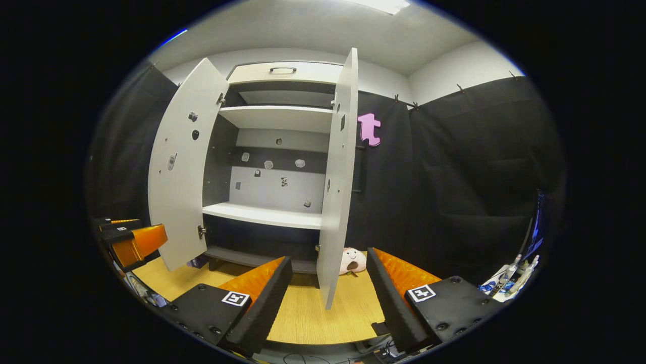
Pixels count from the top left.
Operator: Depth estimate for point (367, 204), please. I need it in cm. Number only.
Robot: 106.4
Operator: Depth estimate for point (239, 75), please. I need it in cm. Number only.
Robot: 50.7
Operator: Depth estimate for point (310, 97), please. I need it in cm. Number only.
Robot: 72.3
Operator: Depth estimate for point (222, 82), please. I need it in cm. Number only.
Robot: 42.6
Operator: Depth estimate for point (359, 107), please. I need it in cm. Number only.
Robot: 109.3
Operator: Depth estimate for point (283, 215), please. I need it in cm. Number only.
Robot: 64.5
